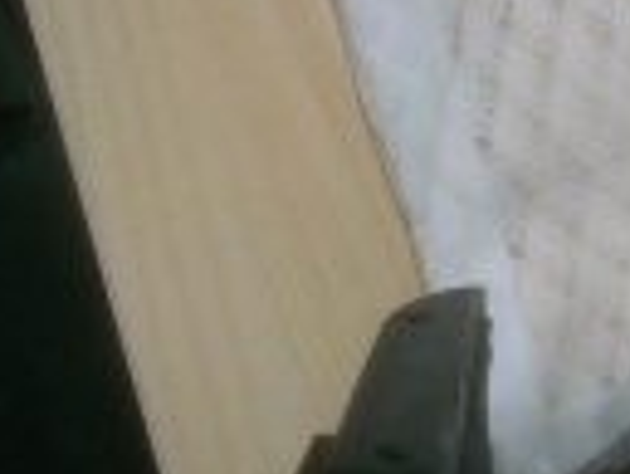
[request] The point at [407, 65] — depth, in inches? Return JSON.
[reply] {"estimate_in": 5.5}
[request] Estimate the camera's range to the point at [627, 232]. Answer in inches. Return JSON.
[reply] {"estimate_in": 4.1}
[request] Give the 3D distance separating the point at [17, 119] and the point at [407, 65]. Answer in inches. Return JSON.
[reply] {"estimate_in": 4.3}
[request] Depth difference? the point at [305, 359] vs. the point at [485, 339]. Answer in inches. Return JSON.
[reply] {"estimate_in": 1.5}
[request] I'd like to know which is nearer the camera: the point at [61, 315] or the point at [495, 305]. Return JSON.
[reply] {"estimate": "point at [495, 305]"}
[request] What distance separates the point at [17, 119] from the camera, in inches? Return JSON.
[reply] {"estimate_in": 8.9}
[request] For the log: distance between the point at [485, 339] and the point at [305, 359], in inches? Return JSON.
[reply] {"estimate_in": 1.6}
